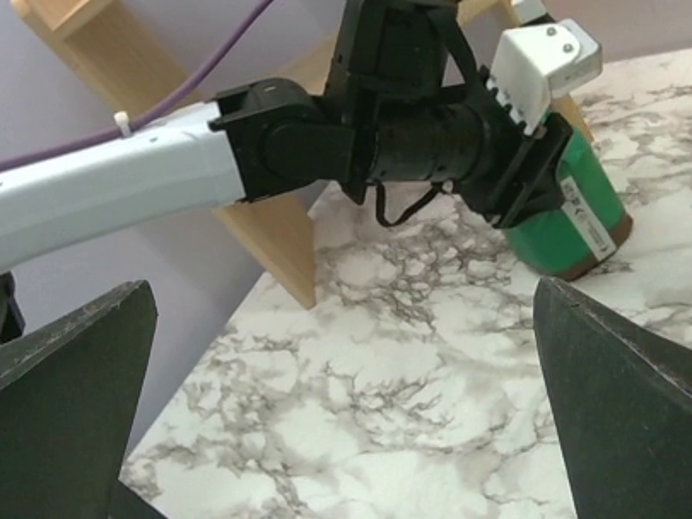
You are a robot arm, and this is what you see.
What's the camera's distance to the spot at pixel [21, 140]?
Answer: around 0.791 m
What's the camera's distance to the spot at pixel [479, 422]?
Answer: around 0.579 m
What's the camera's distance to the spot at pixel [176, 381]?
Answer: around 0.943 m
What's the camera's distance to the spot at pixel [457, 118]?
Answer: around 0.458 m
